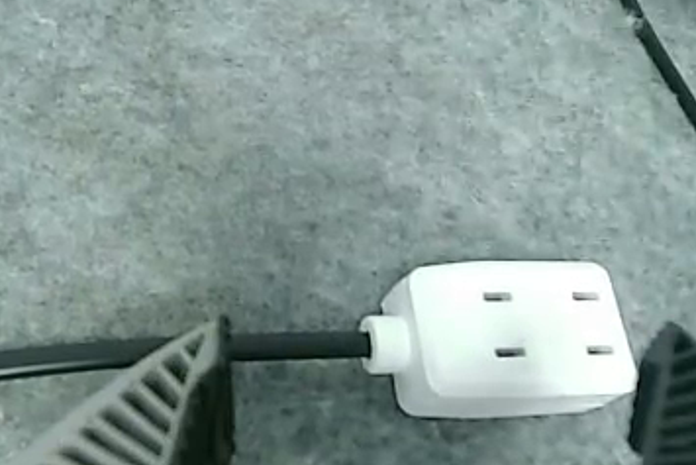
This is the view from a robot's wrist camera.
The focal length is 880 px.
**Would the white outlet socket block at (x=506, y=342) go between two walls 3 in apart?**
Yes

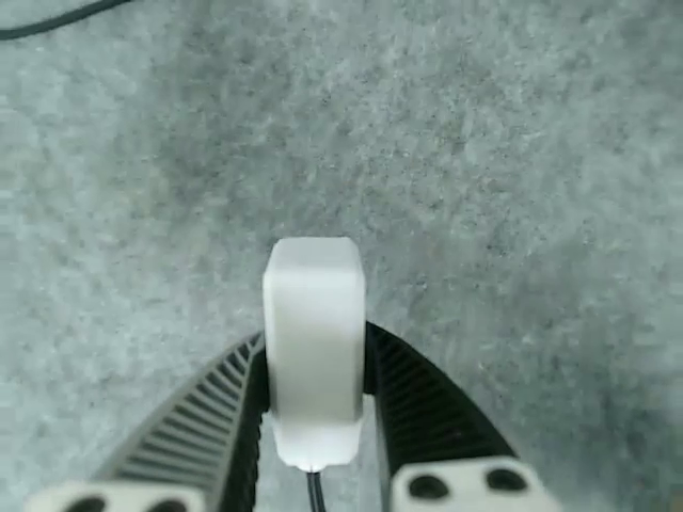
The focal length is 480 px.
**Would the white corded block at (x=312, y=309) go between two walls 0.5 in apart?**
No

